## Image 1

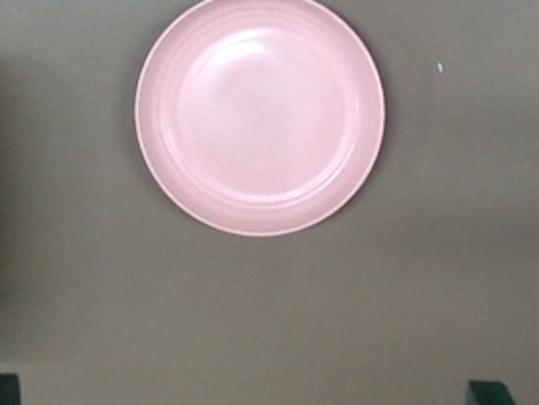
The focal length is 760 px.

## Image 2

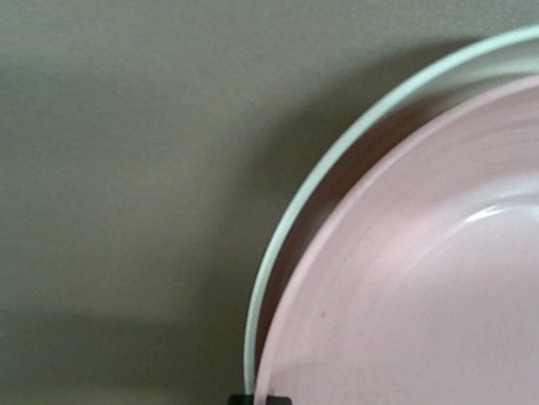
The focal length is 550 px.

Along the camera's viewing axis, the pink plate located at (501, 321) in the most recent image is 176mm out.
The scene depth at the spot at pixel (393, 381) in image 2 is 177mm.
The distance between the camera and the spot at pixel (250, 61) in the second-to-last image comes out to 610mm.
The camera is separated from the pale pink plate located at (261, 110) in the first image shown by 620mm.
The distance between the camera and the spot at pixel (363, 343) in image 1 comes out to 664mm.
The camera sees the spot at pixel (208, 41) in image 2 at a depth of 175mm.
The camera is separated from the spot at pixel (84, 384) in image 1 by 687mm.
